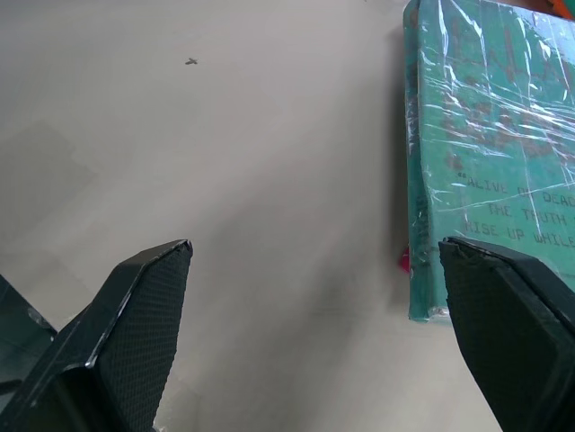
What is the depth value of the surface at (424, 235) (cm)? About 14.1 centimetres.
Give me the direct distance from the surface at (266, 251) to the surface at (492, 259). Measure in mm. approx 103 millimetres
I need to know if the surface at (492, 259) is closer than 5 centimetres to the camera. Nope.
